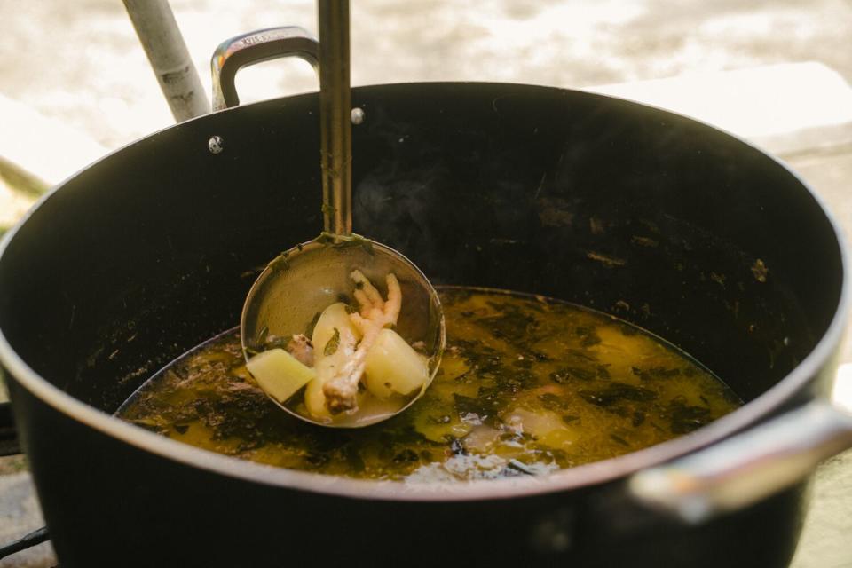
Can I get the width of the ladle bowl at column 330, row 285?
~103 mm

How long does the meat piece at column 368, row 330 measure from end to end?
~75 mm

Please work out how wide the potato chunk at column 279, row 373 is.
~31 mm

I'd like the distance from the camera to the ladle bowl at column 330, row 285.
~709 mm

Work out how far the meat piece at column 368, row 330 is from the camera's viewpoint.
~667 mm

